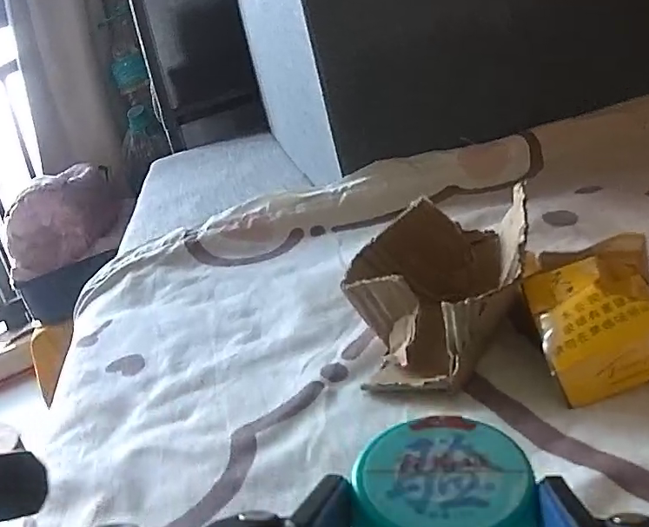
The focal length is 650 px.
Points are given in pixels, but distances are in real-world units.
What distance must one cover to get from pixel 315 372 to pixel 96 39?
63.22 inches

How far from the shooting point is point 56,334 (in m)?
1.35

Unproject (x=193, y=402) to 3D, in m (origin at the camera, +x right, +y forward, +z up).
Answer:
(-0.066, 0.310, -0.067)

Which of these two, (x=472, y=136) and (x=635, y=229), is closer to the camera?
(x=635, y=229)

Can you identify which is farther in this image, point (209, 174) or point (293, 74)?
point (209, 174)

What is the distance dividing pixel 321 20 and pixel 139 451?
355mm

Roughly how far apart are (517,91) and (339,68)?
15.8 cm

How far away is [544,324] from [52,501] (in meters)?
0.23

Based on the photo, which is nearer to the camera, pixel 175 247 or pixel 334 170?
pixel 175 247

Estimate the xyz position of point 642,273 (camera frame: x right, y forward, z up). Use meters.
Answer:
(0.146, 0.273, -0.002)

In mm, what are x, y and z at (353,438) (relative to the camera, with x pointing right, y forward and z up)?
(10, 251, -69)

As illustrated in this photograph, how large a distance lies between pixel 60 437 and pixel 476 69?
0.42m

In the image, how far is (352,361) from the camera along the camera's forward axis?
0.998 feet

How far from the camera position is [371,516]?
0.12m

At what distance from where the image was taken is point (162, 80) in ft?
3.96

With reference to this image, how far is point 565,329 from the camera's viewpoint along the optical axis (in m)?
0.23

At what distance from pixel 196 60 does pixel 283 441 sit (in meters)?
1.07

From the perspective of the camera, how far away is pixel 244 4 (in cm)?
90.4

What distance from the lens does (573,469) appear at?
198mm

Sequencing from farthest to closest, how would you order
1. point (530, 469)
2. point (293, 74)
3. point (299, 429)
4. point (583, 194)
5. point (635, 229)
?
1. point (293, 74)
2. point (583, 194)
3. point (635, 229)
4. point (299, 429)
5. point (530, 469)

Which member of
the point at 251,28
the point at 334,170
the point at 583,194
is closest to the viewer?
the point at 583,194

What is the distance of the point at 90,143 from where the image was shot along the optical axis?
5.514 feet

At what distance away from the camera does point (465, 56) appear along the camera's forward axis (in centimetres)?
51.6
